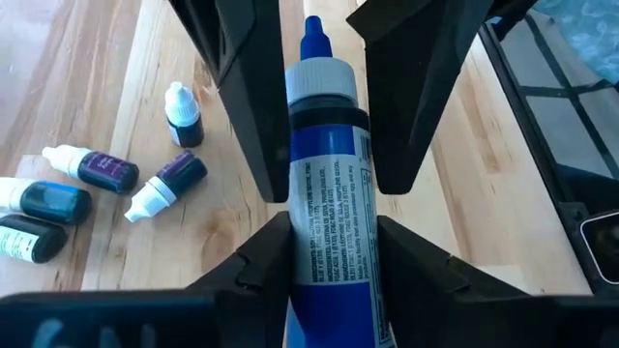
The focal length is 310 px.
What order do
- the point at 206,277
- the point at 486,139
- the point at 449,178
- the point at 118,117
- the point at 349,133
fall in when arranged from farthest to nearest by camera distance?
1. the point at 486,139
2. the point at 449,178
3. the point at 118,117
4. the point at 349,133
5. the point at 206,277

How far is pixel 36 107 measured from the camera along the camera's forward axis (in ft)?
0.634

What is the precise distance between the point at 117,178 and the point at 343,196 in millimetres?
137

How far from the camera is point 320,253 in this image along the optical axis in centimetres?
8.8

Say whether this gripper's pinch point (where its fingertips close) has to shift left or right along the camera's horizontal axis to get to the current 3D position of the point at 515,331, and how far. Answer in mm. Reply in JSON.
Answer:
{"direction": "right", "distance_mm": 19}

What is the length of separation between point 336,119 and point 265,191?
3.2 centimetres

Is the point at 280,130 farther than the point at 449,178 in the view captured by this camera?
No

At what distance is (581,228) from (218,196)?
9.94 inches

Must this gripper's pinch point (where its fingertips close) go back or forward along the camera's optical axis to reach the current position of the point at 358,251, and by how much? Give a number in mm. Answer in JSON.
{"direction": "back", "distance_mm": 21}

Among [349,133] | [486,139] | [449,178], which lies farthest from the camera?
[486,139]

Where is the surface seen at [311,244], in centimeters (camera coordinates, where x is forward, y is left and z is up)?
(9.0, 0.0, -1.9)

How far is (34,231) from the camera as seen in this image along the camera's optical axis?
5.76 inches

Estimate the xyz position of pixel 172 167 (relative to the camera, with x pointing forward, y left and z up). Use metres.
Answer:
(0.176, 0.078, 0.005)

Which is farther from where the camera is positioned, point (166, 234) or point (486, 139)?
point (486, 139)

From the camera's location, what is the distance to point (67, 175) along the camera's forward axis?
17.7 cm

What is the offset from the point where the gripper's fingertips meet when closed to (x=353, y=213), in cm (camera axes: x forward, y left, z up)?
(-1.9, -0.2, 0.9)

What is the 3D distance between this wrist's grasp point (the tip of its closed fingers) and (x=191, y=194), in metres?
0.115

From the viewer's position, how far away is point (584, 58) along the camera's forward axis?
69.27 inches

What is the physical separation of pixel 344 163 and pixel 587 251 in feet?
0.749

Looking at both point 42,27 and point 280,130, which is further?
point 42,27

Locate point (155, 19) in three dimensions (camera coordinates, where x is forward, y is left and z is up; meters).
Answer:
(0.248, 0.125, 0.126)

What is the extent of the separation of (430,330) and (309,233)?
0.039 metres

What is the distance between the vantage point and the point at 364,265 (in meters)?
0.088

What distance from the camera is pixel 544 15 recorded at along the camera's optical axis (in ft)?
6.480

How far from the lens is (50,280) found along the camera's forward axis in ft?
0.504

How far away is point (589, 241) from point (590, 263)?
0.016 meters

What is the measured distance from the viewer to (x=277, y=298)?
0.073 meters
